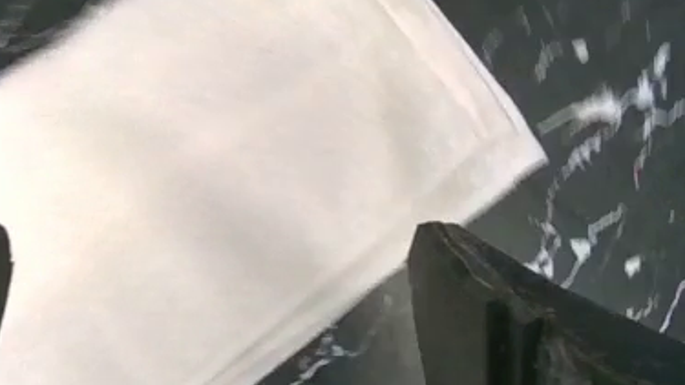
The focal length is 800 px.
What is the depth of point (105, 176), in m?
0.323
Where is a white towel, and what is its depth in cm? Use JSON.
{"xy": [209, 156], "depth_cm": 32.3}
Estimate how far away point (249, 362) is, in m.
0.316
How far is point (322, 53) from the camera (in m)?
0.334
